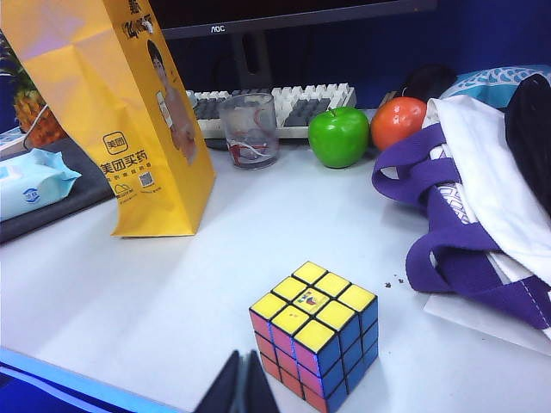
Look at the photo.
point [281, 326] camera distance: 9 in
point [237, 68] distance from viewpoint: 28 in
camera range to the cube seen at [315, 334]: 9 in
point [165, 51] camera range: 17 in
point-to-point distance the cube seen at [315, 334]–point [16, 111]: 29 in
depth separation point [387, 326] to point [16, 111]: 17 in
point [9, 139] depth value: 30 in
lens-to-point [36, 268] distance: 17 in
